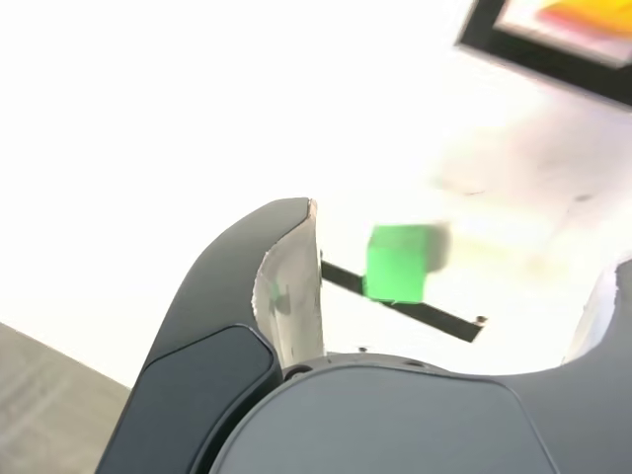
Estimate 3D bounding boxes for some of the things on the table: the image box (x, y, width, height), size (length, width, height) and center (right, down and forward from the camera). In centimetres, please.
- green cube: [363, 225, 66, 78], [4.2, 4.0, 3.9], [5.7, 1.6, 27.2] cm

